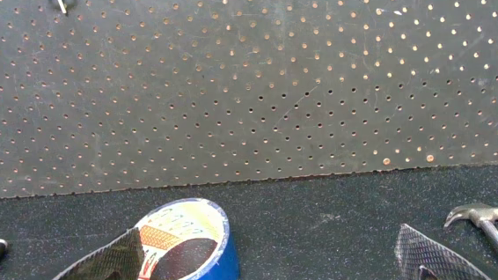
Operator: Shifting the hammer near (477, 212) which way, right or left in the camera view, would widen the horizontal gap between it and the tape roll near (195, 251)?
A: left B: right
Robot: B
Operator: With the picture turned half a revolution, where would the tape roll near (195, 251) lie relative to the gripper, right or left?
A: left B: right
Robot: B
